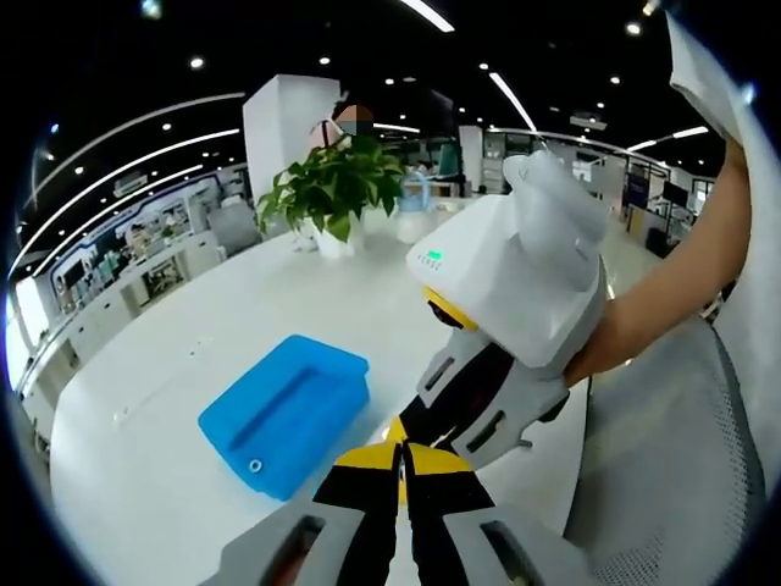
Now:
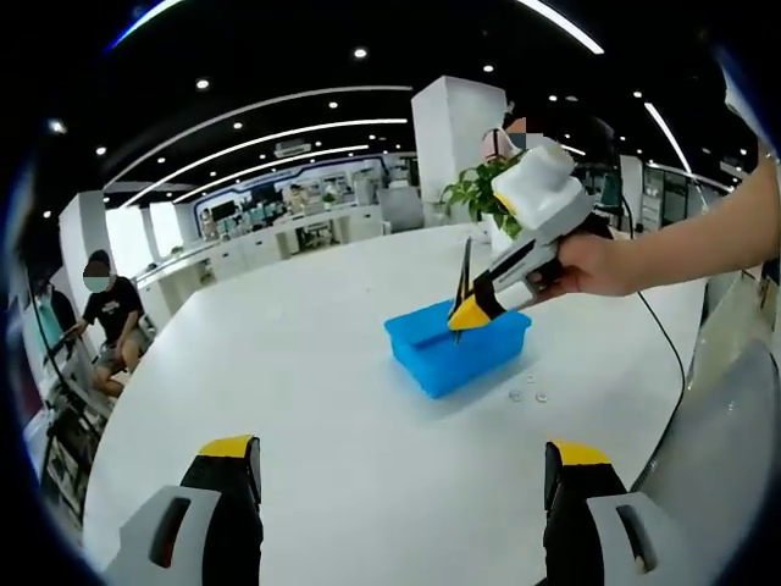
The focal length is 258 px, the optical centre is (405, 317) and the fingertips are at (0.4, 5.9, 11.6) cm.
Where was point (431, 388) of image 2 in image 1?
[270, 491]
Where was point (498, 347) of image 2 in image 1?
[336, 405]
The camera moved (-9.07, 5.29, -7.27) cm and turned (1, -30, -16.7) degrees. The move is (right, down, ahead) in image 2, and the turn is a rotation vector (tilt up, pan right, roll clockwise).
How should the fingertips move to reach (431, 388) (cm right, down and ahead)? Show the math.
Match in image 1: (270, 491)
Lens distortion: too large to triangulate
Estimated depth ≈ 28.3 cm
Right of the camera ≈ 3.0 cm
Down from the camera ≈ 8.1 cm
From the fingertips = (right, down, depth) − fingertips = (3.0, 8.1, 28.3) − (0.4, 5.9, 11.6) = (2.6, 2.2, 16.7) cm
Between the fingers? no
